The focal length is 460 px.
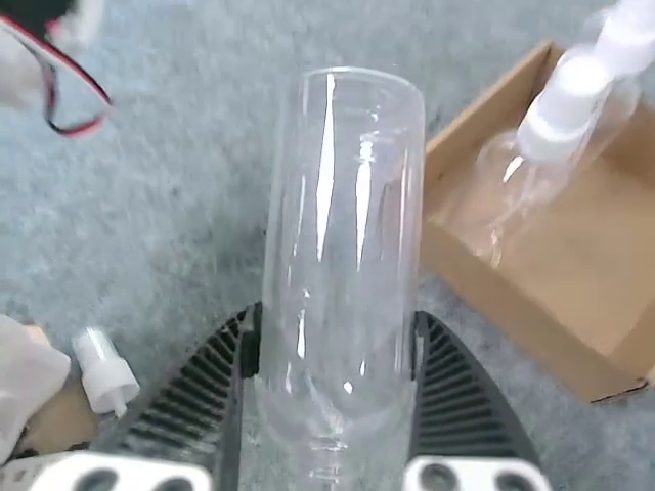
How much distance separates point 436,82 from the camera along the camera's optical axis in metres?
0.387

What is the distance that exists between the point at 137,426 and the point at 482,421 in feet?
0.214

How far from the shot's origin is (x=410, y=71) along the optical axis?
1.283 feet

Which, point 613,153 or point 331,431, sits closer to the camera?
point 331,431

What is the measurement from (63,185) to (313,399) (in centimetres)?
28.3

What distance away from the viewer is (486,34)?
41.5 centimetres

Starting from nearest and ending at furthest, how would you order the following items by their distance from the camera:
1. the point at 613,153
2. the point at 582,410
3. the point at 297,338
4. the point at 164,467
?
the point at 164,467 → the point at 297,338 → the point at 582,410 → the point at 613,153

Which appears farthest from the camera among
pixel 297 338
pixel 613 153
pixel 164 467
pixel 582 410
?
pixel 613 153

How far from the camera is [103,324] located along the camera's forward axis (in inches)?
10.85

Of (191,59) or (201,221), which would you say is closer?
(201,221)

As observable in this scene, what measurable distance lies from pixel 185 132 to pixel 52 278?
13.4 centimetres

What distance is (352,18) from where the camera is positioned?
1.352 feet

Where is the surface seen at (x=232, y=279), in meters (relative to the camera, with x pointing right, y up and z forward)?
(-0.066, -0.021, 0.291)

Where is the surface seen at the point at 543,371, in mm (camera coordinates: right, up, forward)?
(134, -81, 299)

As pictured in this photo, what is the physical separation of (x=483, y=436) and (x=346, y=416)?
46 mm

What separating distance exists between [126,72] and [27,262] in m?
0.170

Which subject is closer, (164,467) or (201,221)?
(164,467)

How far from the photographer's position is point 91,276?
290 millimetres

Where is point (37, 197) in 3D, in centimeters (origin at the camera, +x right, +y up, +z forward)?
(-20.6, 3.4, 31.9)

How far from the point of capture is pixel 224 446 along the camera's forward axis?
3.44 inches

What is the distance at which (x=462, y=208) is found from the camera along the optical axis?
0.346 metres

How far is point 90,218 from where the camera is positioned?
309 mm

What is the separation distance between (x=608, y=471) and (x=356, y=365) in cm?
24.4
